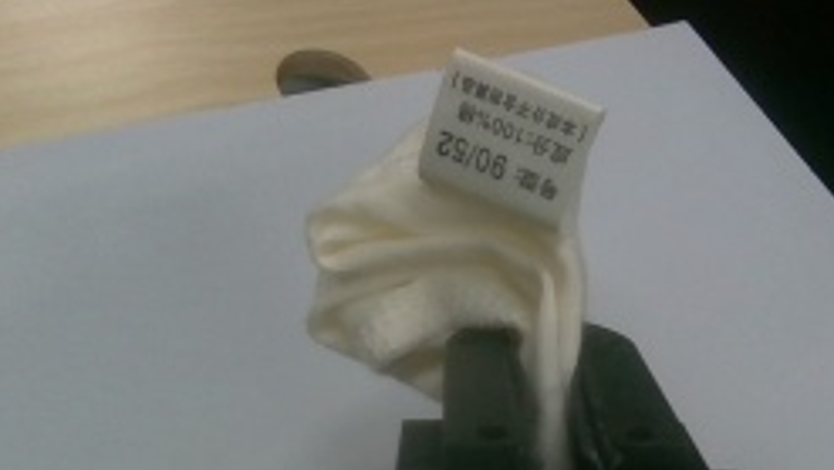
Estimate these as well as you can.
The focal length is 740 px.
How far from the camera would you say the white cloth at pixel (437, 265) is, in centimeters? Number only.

11.2

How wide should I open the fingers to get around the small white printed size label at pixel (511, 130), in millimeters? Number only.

23

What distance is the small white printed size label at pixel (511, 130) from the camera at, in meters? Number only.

0.102

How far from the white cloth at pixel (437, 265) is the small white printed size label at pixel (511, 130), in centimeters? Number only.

2.3

